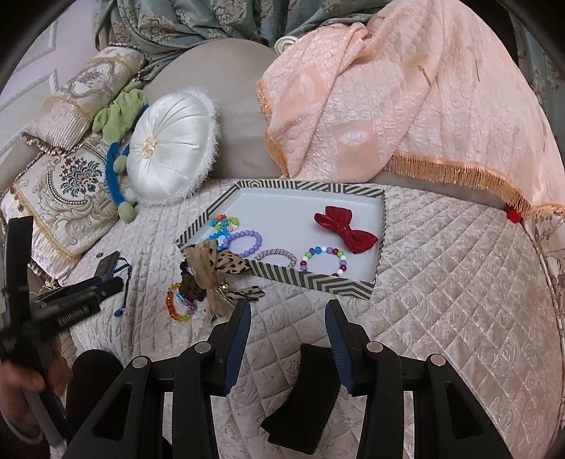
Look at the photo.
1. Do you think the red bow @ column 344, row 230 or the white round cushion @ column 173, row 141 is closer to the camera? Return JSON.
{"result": "red bow"}
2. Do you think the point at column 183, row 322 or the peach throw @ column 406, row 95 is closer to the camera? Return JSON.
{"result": "point at column 183, row 322"}
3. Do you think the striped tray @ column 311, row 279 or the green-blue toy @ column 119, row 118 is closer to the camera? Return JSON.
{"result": "striped tray"}
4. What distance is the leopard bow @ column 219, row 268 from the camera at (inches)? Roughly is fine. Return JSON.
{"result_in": 10}
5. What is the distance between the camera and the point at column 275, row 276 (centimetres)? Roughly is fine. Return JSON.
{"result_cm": 30}
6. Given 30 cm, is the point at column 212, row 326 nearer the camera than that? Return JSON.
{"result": true}
